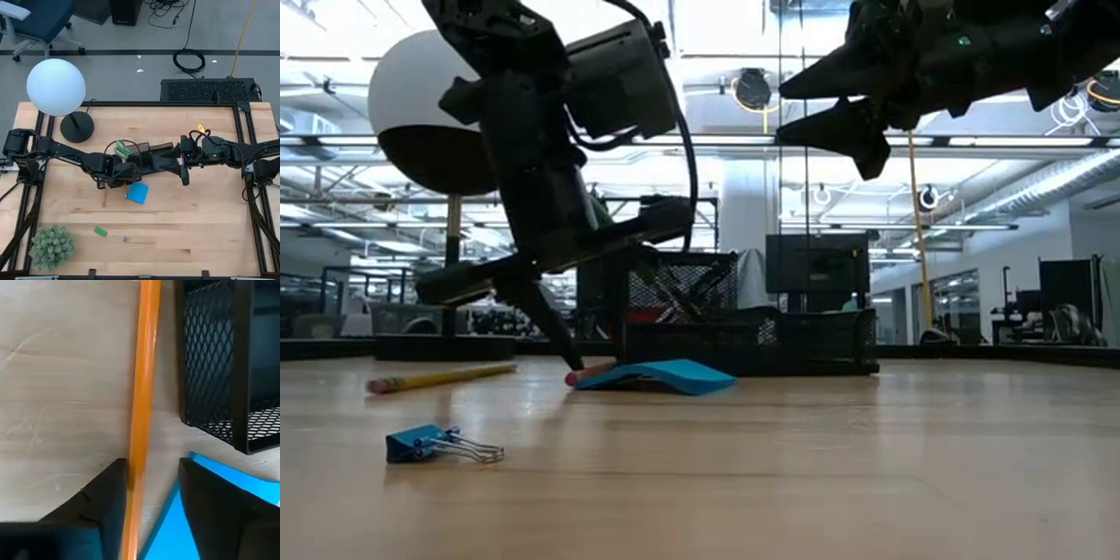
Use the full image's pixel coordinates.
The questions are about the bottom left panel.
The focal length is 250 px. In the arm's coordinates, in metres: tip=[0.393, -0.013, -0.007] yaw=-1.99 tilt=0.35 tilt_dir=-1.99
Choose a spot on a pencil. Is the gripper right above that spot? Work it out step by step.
Pencil: at (142, 412)
Going straight down, the gripper lands at: (148, 466)
Gap right in the picture ≈ -0.005 m
Gap up in the picture ≈ 0.026 m
Picture right, in the arm's axes = (cos(yaw), sin(yaw)) = (cos(-1.99), sin(-1.99)) = (-0.407, -0.913)
Picture up, in the arm's axes = (-sin(yaw), cos(yaw)) = (0.913, -0.407)
Move = gap right × picture right + gap up × picture up = -0.005 × (-0.407, -0.913) + 0.026 × (0.913, -0.407) = (0.026, -0.006) m
Goal = tip + move = (0.393, -0.013) + (0.026, -0.006) = (0.419, -0.019) m
Distance to move = √(0.026² + (-0.006)²) = 0.027 m
Lined up (within 0.02 m)? 0.027 ≥ 0.02, so no
